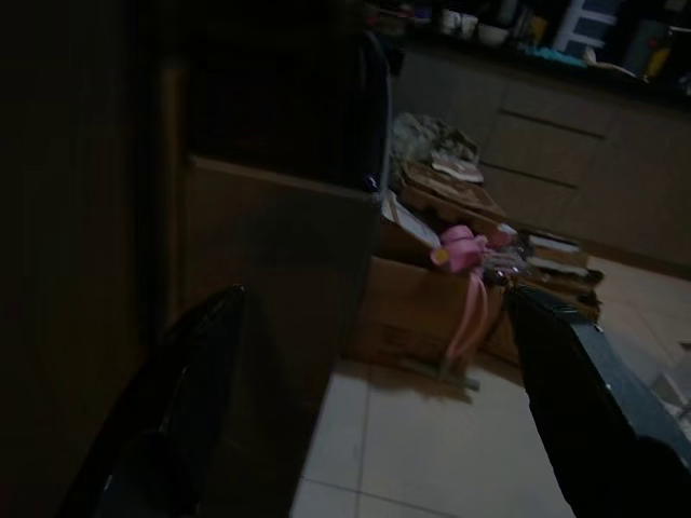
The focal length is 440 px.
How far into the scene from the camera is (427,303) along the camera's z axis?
1015 mm

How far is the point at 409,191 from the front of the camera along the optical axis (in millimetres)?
1078

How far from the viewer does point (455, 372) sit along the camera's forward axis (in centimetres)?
110.8

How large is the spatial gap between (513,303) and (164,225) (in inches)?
3.30

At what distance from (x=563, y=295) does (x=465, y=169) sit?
19.13 inches

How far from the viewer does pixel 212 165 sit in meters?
0.095

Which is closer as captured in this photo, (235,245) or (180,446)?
(180,446)

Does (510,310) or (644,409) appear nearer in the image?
(644,409)

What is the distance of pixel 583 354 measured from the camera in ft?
0.240

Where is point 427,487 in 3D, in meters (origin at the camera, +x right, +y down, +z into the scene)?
(0.162, 0.472, 0.905)

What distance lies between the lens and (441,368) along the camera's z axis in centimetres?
107.4

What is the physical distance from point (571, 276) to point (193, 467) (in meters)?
1.238

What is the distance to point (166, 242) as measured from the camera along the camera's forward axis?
10.2 centimetres

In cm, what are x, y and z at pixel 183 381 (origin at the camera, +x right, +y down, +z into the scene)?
(-2.6, 1.9, 6.7)

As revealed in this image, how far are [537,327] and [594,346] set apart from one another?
14mm

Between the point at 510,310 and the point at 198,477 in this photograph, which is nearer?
the point at 198,477

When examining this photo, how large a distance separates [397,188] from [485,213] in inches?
9.10

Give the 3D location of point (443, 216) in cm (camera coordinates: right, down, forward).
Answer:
(23.7, -11.4, 109.7)

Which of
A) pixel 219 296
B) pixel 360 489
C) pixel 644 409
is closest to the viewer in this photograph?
pixel 644 409

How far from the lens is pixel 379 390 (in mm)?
1076

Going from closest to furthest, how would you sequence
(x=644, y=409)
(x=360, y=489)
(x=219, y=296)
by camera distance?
(x=644, y=409), (x=219, y=296), (x=360, y=489)

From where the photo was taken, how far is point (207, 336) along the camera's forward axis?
0.258 ft
